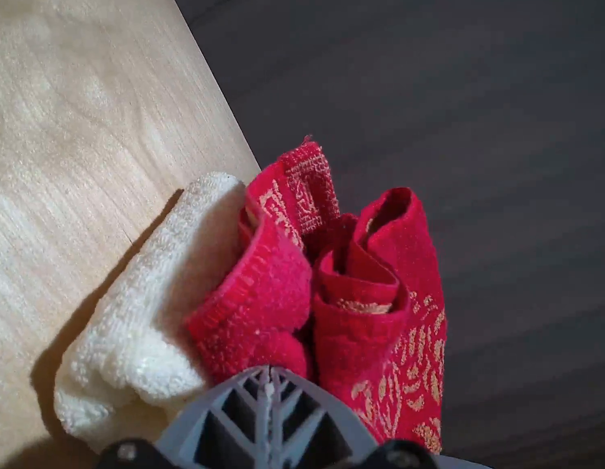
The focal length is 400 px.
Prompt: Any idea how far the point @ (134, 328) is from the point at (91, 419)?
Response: 32 mm

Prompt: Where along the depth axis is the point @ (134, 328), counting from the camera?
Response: 114 mm

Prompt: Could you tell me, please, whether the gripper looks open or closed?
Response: It appears to be closed.

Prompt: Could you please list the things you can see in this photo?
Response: There is a folded cream cloth, a crumpled red cloth with a gold-coloured pattern, a pale wooden surface, a dark surface and part of a grey gripper.

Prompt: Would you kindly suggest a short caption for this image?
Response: Robot gripper at two bunched cloths

